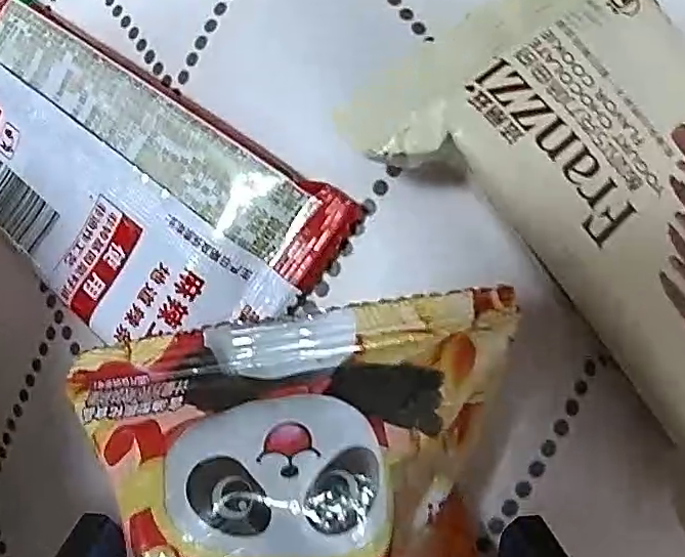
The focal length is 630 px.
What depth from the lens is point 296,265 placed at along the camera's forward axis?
13.4 cm

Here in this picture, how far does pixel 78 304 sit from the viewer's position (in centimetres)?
14.3

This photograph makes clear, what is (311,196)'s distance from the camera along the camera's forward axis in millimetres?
136

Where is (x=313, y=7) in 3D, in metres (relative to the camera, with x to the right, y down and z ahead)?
(-0.006, -0.067, 0.145)

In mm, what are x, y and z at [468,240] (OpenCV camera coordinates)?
(27, -8, 132)

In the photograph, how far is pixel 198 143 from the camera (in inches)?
5.58

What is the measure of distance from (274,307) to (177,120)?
5.2 cm

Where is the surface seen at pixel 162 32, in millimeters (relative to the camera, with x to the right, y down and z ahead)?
(-45, -65, 150)

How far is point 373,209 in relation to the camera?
13.6 centimetres

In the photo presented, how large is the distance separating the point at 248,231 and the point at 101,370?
0.163 ft

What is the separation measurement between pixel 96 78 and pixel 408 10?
0.080 metres

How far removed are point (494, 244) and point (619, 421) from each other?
47mm

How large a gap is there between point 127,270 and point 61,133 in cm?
4.3

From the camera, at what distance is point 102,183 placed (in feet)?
0.475

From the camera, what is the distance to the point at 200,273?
0.137 meters

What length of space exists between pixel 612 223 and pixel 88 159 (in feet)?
0.397

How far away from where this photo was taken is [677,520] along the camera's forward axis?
0.386 feet

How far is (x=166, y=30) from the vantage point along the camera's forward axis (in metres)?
0.150
